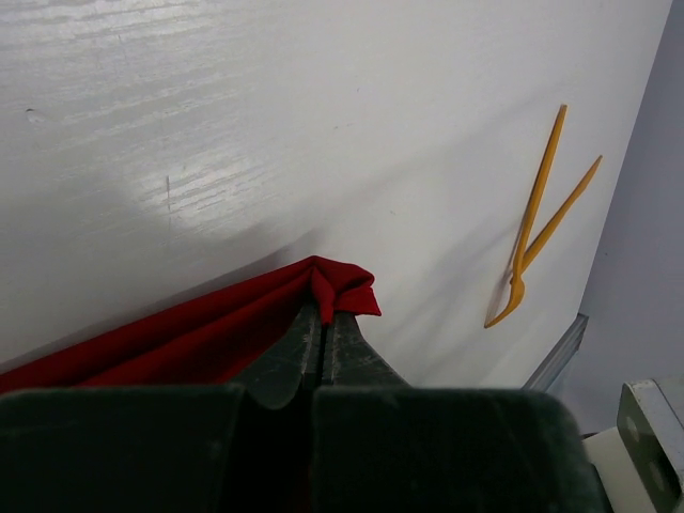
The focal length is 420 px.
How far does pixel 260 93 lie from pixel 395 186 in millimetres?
82

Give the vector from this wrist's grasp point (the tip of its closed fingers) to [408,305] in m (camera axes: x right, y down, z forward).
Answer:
(0.042, 0.008, 0.089)

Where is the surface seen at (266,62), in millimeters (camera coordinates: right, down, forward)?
(-23, -59, 122)

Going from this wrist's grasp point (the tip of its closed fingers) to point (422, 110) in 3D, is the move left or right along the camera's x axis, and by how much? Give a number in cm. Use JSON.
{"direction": "right", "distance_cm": 4.0}

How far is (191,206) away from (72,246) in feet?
0.106

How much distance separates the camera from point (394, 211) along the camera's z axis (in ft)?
0.642

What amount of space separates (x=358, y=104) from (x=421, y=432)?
142mm

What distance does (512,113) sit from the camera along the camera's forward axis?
0.245m

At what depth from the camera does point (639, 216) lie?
54.4 centimetres

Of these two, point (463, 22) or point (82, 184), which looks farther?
point (463, 22)

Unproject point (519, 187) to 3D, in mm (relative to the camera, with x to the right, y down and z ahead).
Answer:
(123, -53, 294)

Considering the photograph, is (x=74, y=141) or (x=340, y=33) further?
(x=340, y=33)

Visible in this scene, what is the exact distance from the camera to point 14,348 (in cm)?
10.1

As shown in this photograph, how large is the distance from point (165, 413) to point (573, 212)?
45.3 centimetres

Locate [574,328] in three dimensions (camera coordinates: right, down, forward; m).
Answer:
(0.356, 0.103, 0.644)

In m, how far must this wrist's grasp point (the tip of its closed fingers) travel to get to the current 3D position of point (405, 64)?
0.100

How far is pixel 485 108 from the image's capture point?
0.221 m

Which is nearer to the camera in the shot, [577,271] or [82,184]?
[82,184]

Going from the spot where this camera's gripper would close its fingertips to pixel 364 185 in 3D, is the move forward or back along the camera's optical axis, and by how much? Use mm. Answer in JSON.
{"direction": "forward", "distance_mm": 24}

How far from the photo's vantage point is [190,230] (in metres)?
0.124

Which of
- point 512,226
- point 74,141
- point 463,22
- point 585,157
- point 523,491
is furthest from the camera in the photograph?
point 585,157

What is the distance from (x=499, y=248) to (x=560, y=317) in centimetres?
31.1

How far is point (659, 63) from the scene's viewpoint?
1.509ft

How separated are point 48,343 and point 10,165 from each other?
0.046m

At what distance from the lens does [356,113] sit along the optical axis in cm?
15.5

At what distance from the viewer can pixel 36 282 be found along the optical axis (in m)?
0.099

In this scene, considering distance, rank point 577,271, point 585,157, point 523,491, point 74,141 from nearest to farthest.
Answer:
point 523,491, point 74,141, point 585,157, point 577,271
